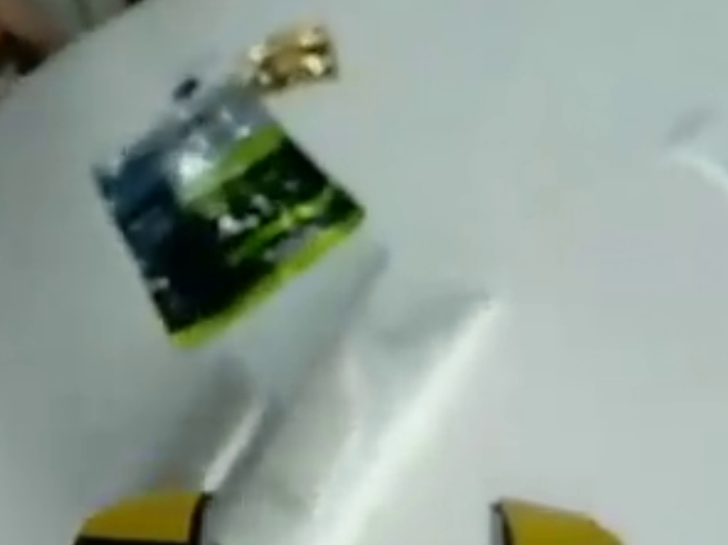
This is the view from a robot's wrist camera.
1. Which is nearest the camera out of the green booklet at x=228, y=208 and point x=107, y=410?
Point x=107, y=410 is the nearer one.
2. How far is the small gold wrapper at x=294, y=50 located from the green booklet at x=228, y=208 in centimetres?
14.3 cm
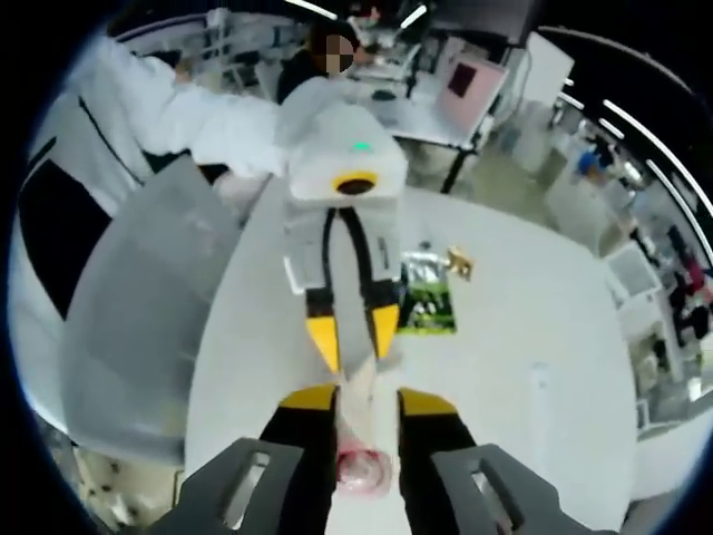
3. Which is nearest the camera out of point x=531, y=202 and the packet at x=427, y=307?
The packet at x=427, y=307 is the nearer one.
4. How far is the packet at x=427, y=307 located from point x=467, y=377 in centimetres?
13.6 cm
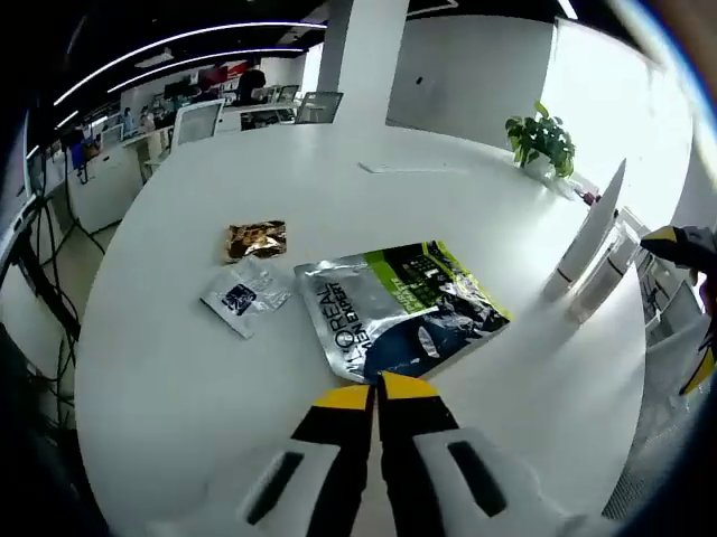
5. Which is nearest the camera out of the small gold packet at x=255, y=238 and the big silver-and-green pouch at x=401, y=321?
The big silver-and-green pouch is the nearer one.
6. How far is the small silver sachet at x=244, y=298 located from point x=244, y=272 in centimetres?
3.0 cm
